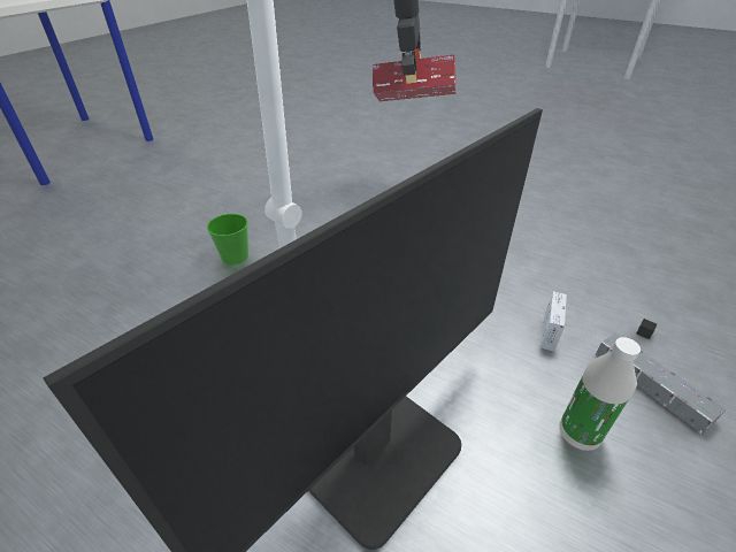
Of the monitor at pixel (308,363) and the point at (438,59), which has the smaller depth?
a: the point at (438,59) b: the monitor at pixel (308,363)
b
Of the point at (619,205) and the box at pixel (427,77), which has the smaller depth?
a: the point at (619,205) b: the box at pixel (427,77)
b
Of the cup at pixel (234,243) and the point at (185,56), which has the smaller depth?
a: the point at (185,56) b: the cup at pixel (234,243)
b
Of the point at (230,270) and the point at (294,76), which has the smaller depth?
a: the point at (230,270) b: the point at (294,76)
a
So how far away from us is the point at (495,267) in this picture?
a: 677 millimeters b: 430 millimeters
a
